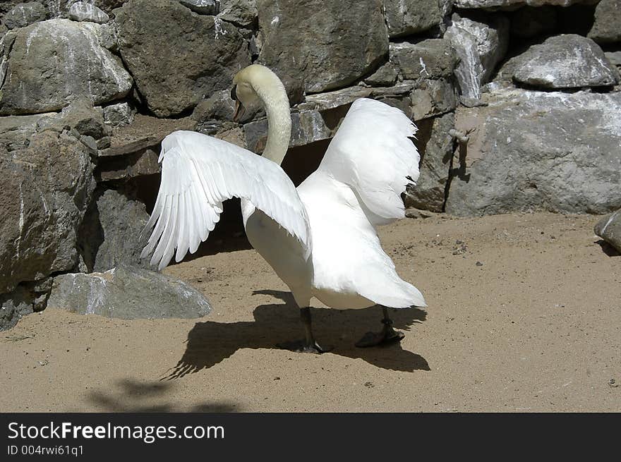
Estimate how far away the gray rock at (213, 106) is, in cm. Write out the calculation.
Endpoints: (194, 109), (234, 109)
Real size ~ 33.3 cm
Size in the image = 234 - 194 = 40 px
Focal length ~ 830 px
Depth = focal length * real size / size in the image = 830 * 33.3 / 40 = 691.0 cm
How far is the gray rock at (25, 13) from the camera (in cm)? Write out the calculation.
Endpoints: (1, 21), (46, 6)
Real size ~ 37.0 cm
Size in the image = sqrt((46 - 1)**2 + (21 - 6)**2) = 47 px
Depth = focal length * real size / size in the image = 830 * 37.0 / 47 = 653.4 cm
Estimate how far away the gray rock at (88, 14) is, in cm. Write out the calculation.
Endpoints: (67, 13), (109, 17)
Real size ~ 33.6 cm
Size in the image = sqrt((109 - 67)**2 + (17 - 13)**2) = 42 px
Depth = focal length * real size / size in the image = 830 * 33.6 / 42 = 664.0 cm
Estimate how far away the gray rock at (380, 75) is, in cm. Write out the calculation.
Endpoints: (367, 85), (393, 64)
Real size ~ 30.8 cm
Size in the image = sqrt((393 - 367)**2 + (85 - 64)**2) = 33 px
Depth = focal length * real size / size in the image = 830 * 30.8 / 33 = 774.7 cm
